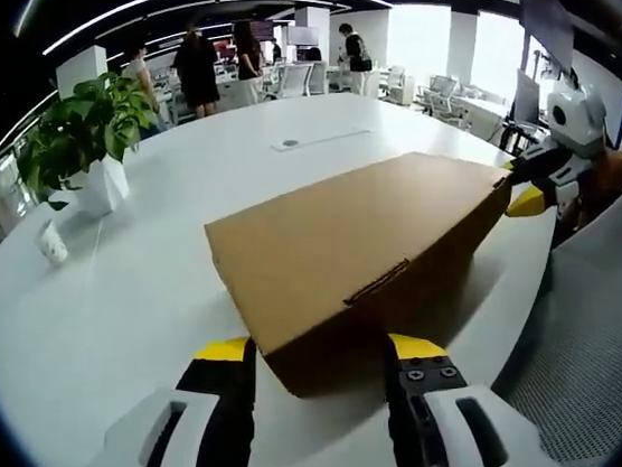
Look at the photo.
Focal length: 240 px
**From the camera's point of view, is the point at x=363, y=408 more than 270 mm away? Answer in JSON.**
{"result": false}

**Camera-to-point at x=297, y=56 range? Give it in mm. Answer in JSON.**
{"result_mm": 3183}

**How much more distant from the viewpoint is the point at x=478, y=198 than the point at x=231, y=358? Give it in mm. Answer in JSON.**
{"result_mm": 72}

**Please tell me the depth of the point at x=147, y=111 as seen from the camera. Give it in mm. Answer in JSON.**
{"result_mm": 398}

**Tell me whether the point at x=263, y=66 is closer to the camera than the point at x=411, y=370. Answer in JSON.**
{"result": false}

